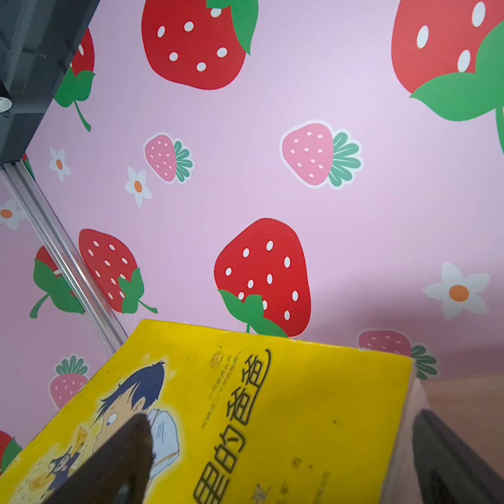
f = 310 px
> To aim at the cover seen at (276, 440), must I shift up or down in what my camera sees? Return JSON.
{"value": "down"}
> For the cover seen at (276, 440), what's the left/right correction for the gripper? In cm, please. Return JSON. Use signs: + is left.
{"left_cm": 0.1}
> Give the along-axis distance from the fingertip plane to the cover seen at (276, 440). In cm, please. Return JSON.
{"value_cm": 1.2}
